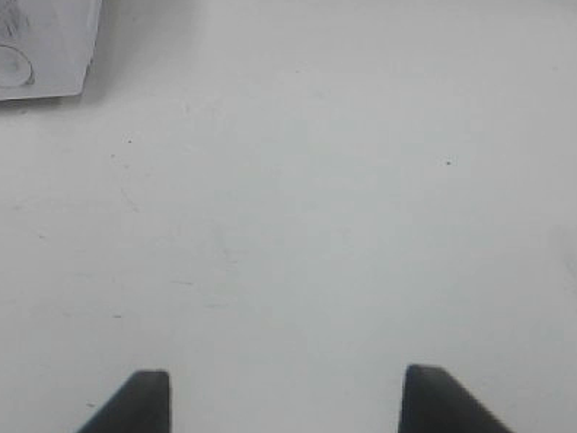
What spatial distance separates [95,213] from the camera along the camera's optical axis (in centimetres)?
46.9

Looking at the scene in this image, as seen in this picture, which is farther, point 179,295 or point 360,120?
point 360,120

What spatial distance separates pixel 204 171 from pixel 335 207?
9.4cm

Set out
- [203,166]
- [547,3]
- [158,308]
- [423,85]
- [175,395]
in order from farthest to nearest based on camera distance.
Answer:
[547,3] > [423,85] > [203,166] > [158,308] > [175,395]

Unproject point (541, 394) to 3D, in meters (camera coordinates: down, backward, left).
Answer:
(0.093, -0.380, -0.132)

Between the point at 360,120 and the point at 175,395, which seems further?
the point at 360,120

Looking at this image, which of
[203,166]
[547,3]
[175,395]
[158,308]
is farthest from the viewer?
[547,3]

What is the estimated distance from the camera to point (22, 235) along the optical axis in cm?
45.9

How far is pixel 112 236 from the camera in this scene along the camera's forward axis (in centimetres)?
45.6

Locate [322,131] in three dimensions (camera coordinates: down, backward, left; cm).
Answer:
(-6.0, -51.4, -2.4)

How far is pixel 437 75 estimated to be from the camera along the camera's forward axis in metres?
0.552

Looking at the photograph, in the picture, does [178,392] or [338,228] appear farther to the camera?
[338,228]

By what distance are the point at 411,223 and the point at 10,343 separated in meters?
0.247

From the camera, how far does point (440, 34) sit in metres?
0.584

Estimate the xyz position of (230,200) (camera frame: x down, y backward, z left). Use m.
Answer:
(-0.010, -0.473, 0.037)

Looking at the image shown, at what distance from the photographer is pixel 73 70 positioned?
501mm

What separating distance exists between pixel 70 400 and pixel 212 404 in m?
0.075

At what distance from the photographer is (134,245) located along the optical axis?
1.477ft

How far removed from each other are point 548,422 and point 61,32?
0.373m

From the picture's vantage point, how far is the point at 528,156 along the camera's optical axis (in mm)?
493

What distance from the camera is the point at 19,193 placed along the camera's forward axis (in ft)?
1.582

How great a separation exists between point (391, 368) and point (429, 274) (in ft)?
0.222

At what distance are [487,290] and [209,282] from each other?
0.534ft
